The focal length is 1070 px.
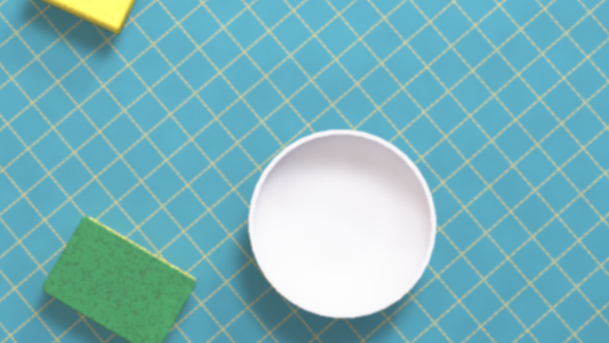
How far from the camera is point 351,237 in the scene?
3.091 feet

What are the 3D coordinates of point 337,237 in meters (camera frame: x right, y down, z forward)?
(0.028, 0.057, 0.941)

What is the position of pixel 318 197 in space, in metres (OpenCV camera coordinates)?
(0.012, 0.022, 0.941)

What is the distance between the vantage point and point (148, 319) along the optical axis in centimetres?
89.9

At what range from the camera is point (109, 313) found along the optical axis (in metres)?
0.90

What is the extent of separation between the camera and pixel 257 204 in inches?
35.76

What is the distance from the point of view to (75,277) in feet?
2.93

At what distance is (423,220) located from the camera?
3.039 ft

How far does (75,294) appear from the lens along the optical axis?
89.3 centimetres

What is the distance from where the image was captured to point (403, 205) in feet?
3.08
